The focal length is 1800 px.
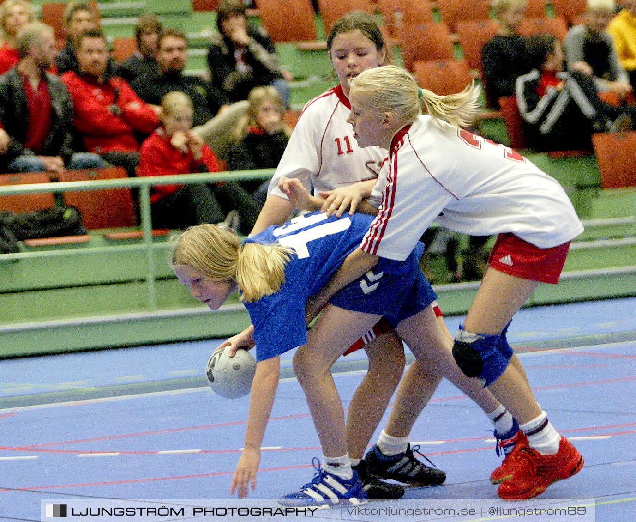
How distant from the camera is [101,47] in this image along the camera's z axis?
1376cm

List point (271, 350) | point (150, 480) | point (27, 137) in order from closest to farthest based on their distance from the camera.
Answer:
1. point (271, 350)
2. point (150, 480)
3. point (27, 137)

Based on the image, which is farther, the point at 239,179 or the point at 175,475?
the point at 239,179

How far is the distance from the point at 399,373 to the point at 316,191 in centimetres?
78

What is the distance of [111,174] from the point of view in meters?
13.2

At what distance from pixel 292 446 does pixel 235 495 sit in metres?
1.33

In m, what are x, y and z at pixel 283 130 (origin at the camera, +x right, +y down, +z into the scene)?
(-0.27, -1.00, 13.77)

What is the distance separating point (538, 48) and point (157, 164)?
4886mm

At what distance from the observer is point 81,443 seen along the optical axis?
7.88 meters

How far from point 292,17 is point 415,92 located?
12797mm

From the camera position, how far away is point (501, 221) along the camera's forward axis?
18.9ft

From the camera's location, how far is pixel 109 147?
552 inches

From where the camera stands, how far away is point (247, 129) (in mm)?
13790

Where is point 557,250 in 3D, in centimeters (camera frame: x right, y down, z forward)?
(77, -4, 580)

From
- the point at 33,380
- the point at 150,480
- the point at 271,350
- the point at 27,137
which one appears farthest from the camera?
the point at 27,137

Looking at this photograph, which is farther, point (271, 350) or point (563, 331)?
point (563, 331)

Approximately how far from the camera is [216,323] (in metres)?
13.2

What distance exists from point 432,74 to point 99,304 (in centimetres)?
487

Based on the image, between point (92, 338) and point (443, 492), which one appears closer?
point (443, 492)

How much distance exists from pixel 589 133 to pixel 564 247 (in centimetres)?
1080

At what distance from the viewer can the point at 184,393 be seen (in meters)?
9.82

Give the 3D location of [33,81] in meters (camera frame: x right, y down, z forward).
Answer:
(-2.09, -1.31, 13.17)

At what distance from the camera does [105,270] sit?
1289cm
